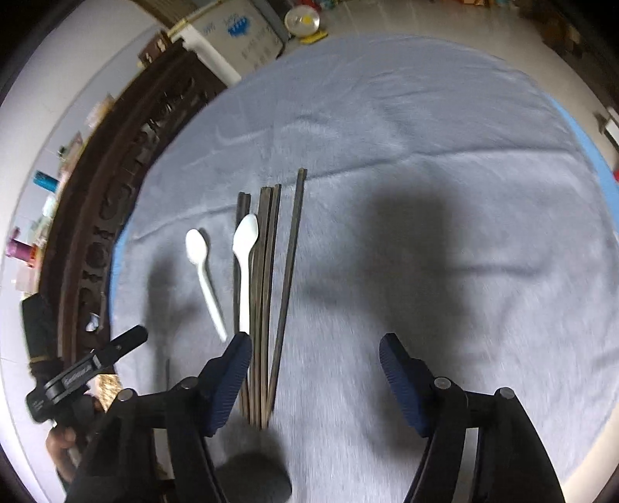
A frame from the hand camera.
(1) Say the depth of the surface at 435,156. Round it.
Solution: 7 in
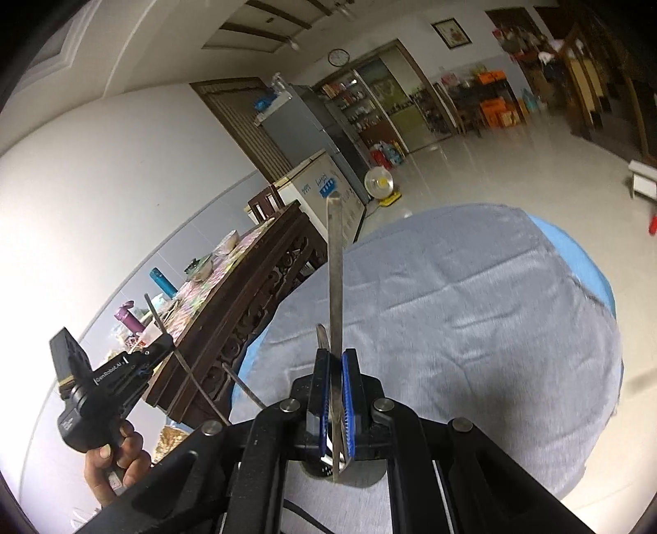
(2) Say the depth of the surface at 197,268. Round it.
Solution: 40 in
